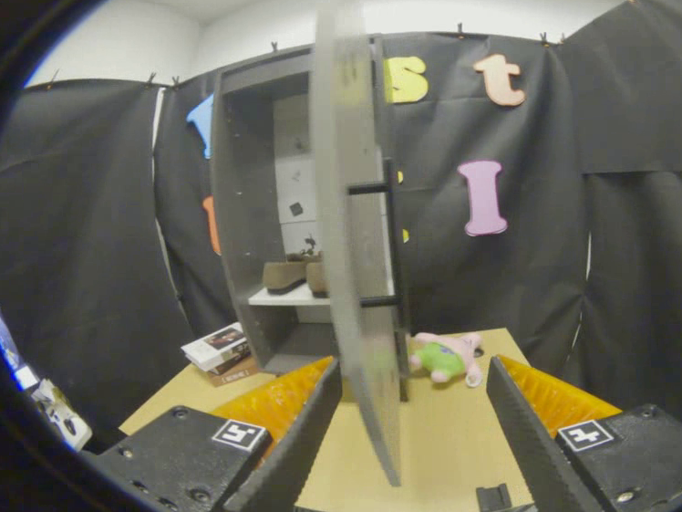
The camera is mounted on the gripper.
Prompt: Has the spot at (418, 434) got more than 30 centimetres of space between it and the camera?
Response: Yes

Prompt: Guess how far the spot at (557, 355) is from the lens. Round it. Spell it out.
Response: One hundred two centimetres

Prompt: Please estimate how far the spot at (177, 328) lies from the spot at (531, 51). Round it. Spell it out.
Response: Two hundred eleven centimetres

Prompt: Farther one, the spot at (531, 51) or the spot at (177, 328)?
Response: The spot at (177, 328)

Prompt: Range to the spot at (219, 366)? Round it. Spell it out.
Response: Eighty-six centimetres

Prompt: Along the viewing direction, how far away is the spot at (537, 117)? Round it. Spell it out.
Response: Eighty-four centimetres

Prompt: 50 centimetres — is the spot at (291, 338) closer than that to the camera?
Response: No

